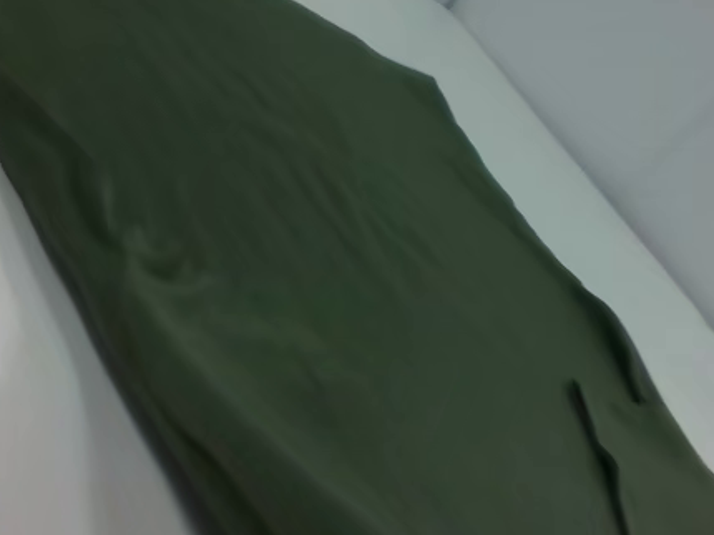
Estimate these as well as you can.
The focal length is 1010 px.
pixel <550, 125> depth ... 1.223 m
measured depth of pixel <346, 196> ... 0.560 m
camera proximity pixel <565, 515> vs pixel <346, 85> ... pixel <565, 515>
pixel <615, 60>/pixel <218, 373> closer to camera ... pixel <218, 373>
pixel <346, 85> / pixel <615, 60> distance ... 0.558 m
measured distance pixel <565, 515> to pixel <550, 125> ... 0.825 m
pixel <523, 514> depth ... 0.433 m
